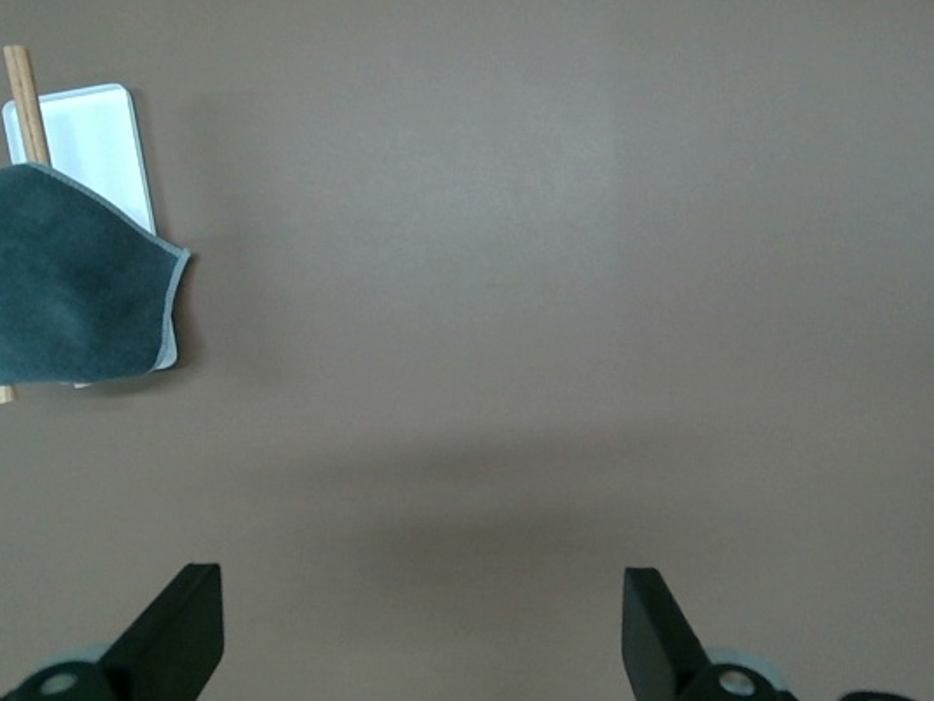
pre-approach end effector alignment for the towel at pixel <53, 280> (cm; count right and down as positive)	(-27.3, -6.3)
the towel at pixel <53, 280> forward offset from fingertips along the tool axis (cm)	29.9
